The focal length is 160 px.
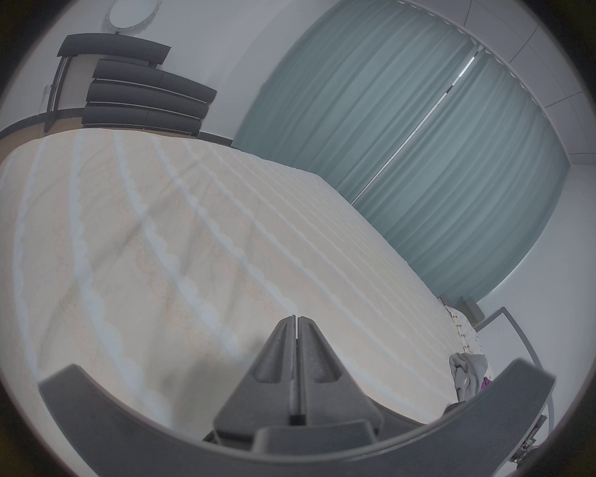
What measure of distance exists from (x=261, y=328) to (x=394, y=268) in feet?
2.15

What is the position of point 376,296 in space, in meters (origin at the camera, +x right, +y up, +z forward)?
(0.184, -0.133, 0.341)

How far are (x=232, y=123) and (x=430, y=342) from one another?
97.77 inches

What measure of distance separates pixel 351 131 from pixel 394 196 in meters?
0.68

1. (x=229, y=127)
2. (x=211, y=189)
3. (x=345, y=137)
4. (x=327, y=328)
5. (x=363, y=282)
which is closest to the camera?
(x=327, y=328)

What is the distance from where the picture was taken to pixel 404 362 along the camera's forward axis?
227 mm

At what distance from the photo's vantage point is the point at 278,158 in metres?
1.62

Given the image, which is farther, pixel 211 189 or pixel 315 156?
pixel 315 156

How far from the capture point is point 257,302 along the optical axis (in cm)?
16.3

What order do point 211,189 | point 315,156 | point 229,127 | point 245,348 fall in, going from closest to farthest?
point 245,348, point 211,189, point 315,156, point 229,127

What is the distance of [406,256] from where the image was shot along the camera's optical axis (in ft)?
4.13

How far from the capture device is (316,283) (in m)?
0.25

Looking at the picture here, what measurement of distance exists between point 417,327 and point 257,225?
51.8 cm

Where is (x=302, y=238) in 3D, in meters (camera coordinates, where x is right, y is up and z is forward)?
(0.009, 0.001, 0.318)

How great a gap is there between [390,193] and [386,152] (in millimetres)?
355

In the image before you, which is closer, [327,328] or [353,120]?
[327,328]

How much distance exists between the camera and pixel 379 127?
110.4 cm

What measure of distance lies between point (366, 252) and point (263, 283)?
1.433ft

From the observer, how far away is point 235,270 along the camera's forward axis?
17.4 cm

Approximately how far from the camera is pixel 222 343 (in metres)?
0.11

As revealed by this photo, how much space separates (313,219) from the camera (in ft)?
1.41

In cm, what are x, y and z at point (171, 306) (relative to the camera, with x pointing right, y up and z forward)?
(-10.5, -5.6, 10.6)

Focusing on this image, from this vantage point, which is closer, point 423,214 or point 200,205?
point 200,205
